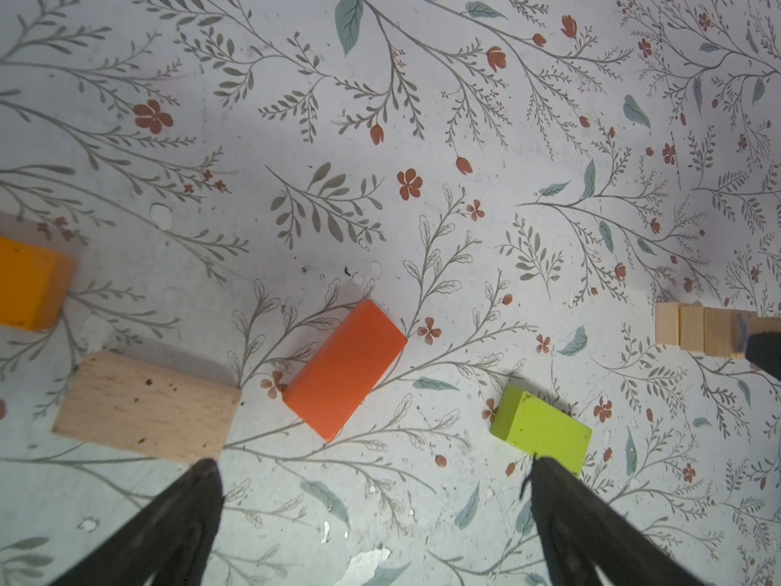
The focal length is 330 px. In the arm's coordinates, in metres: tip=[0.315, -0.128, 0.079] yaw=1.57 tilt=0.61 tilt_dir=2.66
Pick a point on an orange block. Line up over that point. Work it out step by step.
Orange block: at (331, 387)
Spot straight below the gripper: (335, 415)
Error right in the image ≈ -0.003 m
Error up in the image ≈ 0.012 m
Image right, in the arm's axes = (cos(yaw), sin(yaw)) = (cos(1.57), sin(1.57)) = (0.001, 1.000)
Image up, in the arm's axes = (-sin(yaw), cos(yaw)) = (-1.000, 0.001)
Move = error right × image right + error up × image up = -0.003 × (0.001, 1.000) + 0.012 × (-1.000, 0.001) = (-0.012, -0.003) m
Goal = tip + move = (0.315, -0.128) + (-0.012, -0.003) = (0.303, -0.131) m
Distance to move = √((-0.012)² + (-0.003)²) = 0.012 m
Lined up to begin with (within 0.02 m)? 0.012 < 0.02, so yes
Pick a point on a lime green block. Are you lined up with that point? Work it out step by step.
Lime green block: at (529, 424)
Spot straight below the gripper: (335, 415)
Error right in the image ≈ 0.114 m
Error up in the image ≈ -0.016 m
Image right, in the arm's axes = (cos(yaw), sin(yaw)) = (cos(1.57), sin(1.57)) = (0.001, 1.000)
Image up, in the arm's axes = (-sin(yaw), cos(yaw)) = (-1.000, 0.001)
Move = error right × image right + error up × image up = 0.114 × (0.001, 1.000) + (-0.016) × (-1.000, 0.001) = (0.016, 0.114) m
Goal = tip + move = (0.315, -0.128) + (0.016, 0.114) = (0.331, -0.014) m
Distance to move = √(0.016² + 0.114²) = 0.115 m
Lined up (within 0.02 m)? 0.115 ≥ 0.02, so no
